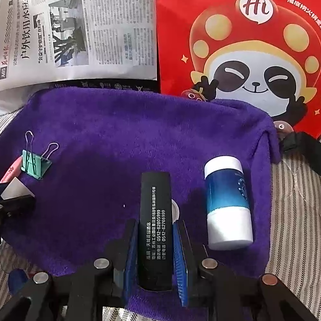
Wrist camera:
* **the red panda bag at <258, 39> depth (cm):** 15.2
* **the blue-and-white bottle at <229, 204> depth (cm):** 13.9
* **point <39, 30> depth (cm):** 20.6
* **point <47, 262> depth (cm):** 14.0
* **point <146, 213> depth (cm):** 11.9
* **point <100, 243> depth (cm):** 15.7
